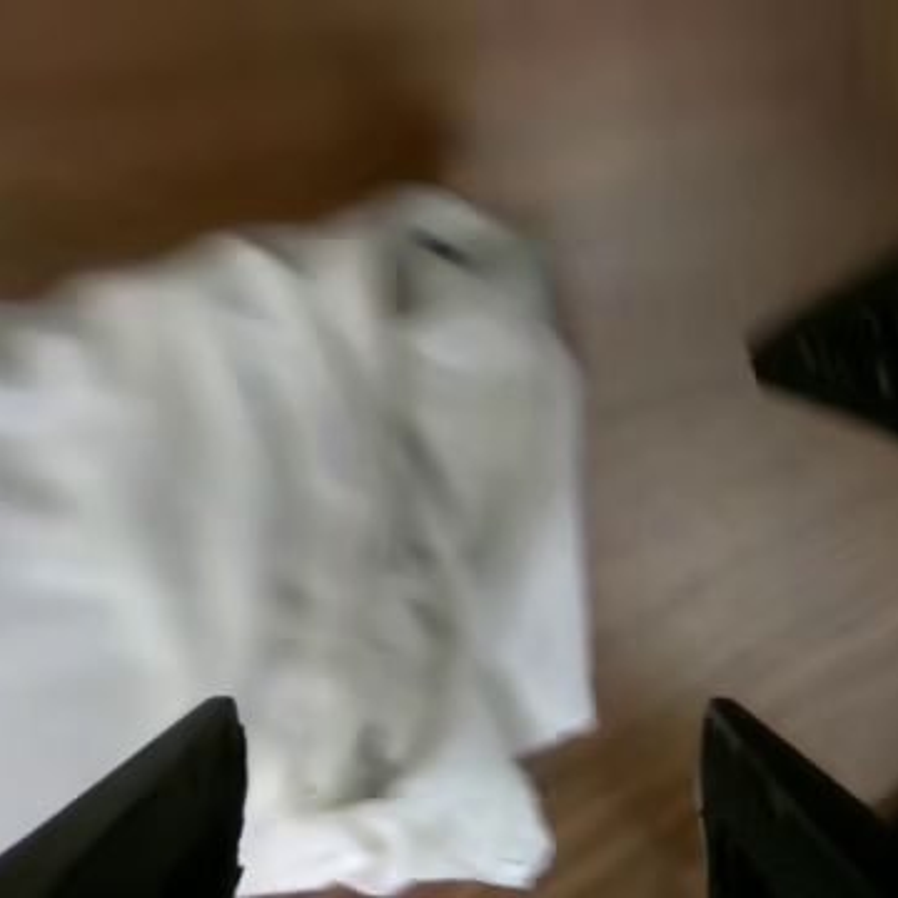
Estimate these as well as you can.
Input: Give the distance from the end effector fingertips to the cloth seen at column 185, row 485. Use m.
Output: 0.153 m
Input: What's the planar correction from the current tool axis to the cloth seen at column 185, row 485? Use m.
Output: 0.080 m left / 0.035 m down
